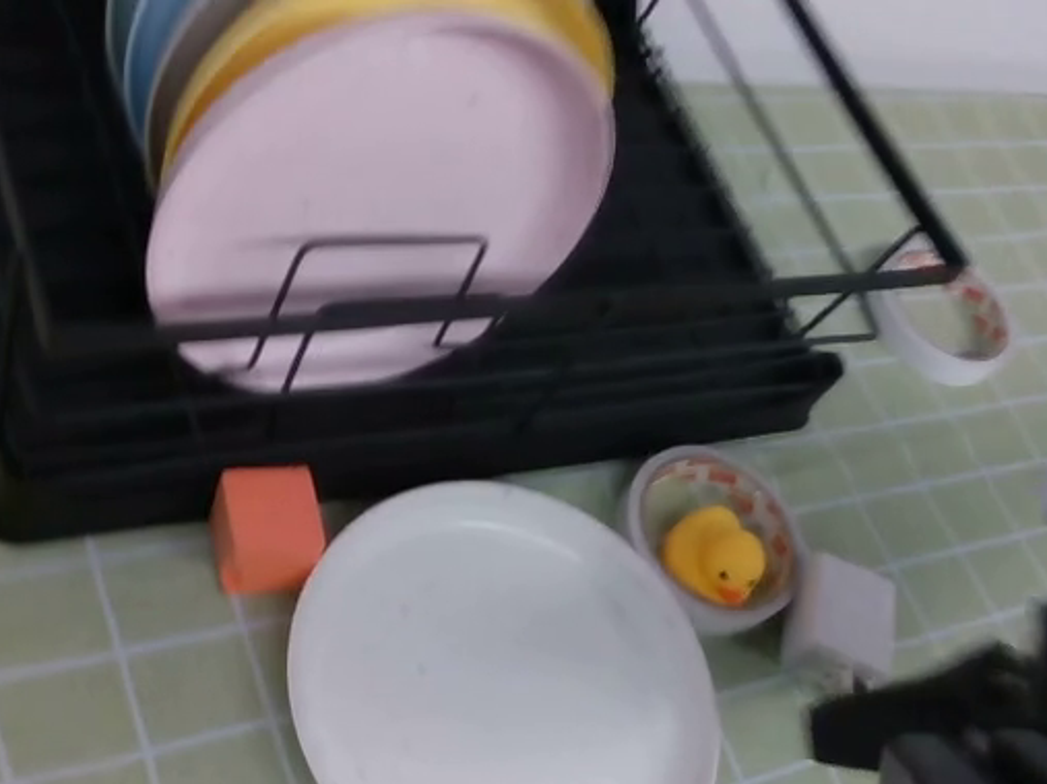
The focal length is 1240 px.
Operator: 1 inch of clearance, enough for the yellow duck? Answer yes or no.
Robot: No.
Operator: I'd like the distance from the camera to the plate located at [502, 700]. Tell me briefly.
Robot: The plate located at [502, 700] has a depth from the camera of 21.4 inches.
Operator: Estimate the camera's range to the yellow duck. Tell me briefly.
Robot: The estimated depth of the yellow duck from the camera is 23.1 inches.
